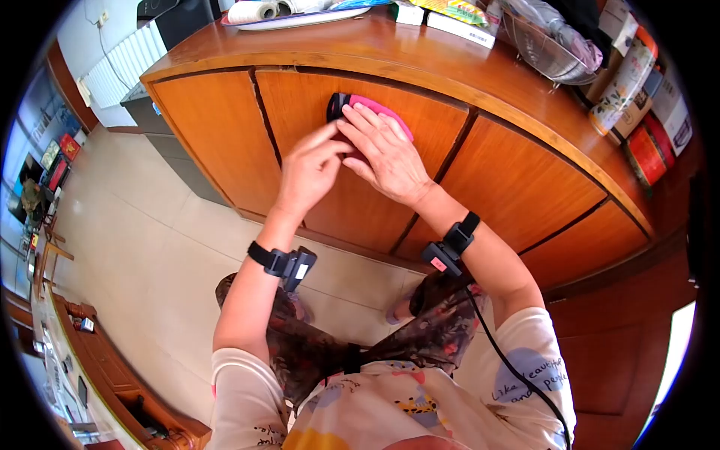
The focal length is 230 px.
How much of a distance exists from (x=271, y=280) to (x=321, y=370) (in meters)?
0.278

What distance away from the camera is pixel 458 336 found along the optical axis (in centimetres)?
45.5

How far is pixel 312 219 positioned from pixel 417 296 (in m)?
0.424

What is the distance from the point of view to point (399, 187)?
1.026 feet

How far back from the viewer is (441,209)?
0.991 feet

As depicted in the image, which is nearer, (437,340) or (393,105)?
(393,105)

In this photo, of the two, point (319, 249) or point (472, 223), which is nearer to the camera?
point (472, 223)

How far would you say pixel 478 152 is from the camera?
0.991 feet

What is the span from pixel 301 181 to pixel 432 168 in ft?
0.726

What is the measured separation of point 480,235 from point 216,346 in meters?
0.393

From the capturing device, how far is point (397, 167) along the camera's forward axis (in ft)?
0.984

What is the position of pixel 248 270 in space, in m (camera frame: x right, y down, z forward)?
(-0.137, 0.057, 0.278)

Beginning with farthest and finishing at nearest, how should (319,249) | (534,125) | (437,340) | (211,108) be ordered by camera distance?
(319,249) → (437,340) → (211,108) → (534,125)

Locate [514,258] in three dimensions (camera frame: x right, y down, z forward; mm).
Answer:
(221, 42, 260)

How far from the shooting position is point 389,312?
0.812 meters

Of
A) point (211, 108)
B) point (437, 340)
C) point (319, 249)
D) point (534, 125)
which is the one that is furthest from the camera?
point (319, 249)

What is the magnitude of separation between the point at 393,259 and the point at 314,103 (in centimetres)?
65.0

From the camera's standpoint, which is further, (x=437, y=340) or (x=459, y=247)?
(x=437, y=340)

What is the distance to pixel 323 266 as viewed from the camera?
39.69 inches

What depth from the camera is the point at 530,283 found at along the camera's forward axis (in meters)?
0.243

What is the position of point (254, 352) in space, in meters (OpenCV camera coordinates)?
(-0.134, 0.171, 0.262)

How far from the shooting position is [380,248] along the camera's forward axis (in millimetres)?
784

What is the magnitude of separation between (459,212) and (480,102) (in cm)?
15.5
